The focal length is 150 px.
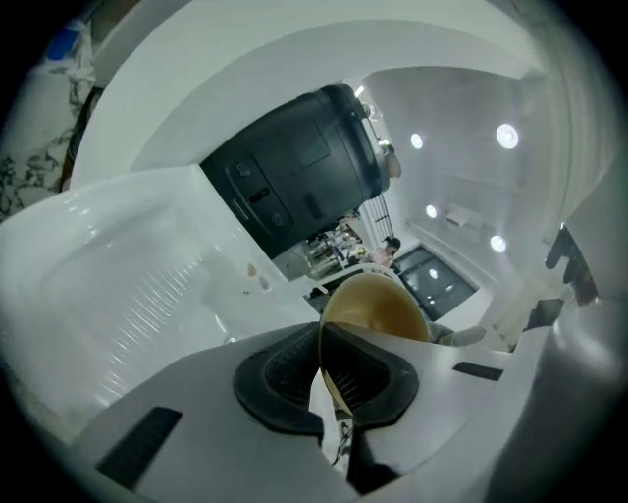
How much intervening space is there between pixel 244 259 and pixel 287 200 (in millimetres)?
292

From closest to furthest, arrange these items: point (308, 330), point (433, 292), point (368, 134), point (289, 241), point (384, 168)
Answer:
point (308, 330), point (368, 134), point (384, 168), point (289, 241), point (433, 292)

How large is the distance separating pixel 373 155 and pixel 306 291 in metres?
0.523

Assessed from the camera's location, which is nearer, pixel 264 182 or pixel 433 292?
pixel 264 182

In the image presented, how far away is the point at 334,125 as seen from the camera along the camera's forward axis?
446 millimetres

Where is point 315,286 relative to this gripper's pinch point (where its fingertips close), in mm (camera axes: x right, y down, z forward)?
(-16, 52, 322)

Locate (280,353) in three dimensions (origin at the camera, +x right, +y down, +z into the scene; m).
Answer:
(-0.020, 0.054, 0.068)

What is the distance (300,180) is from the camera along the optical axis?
526mm

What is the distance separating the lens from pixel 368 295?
140 mm

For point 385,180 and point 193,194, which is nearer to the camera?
point 193,194

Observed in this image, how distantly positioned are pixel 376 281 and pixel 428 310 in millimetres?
5295

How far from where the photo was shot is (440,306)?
12.069 ft

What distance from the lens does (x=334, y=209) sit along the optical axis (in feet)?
2.006

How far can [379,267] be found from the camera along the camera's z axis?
39.8 cm

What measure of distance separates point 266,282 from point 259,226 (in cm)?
26.5

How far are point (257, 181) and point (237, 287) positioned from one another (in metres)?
0.383

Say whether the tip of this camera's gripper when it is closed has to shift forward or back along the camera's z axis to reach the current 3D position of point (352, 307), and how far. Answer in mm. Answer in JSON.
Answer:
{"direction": "forward", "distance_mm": 29}

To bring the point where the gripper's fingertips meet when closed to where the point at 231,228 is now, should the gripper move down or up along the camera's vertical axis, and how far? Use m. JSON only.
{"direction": "up", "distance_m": 0.113}

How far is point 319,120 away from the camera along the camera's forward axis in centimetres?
43.4

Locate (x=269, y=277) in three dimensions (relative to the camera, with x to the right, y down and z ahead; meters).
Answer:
(-0.154, 0.085, 0.453)

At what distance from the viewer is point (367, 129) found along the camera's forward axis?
411mm

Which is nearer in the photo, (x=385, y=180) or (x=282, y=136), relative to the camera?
(x=282, y=136)

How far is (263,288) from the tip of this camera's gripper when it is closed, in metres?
0.352

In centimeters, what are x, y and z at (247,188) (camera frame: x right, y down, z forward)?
(-26.6, -23.6, 50.8)

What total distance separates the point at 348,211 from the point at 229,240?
0.502 meters

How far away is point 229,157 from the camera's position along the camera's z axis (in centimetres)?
44.9

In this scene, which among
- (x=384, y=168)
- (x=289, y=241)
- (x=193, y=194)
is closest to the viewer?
(x=193, y=194)
